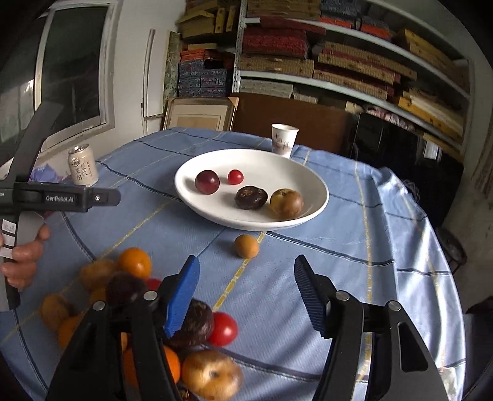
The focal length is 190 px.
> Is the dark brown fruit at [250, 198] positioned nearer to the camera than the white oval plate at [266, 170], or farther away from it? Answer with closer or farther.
Closer
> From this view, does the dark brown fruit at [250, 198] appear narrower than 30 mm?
No
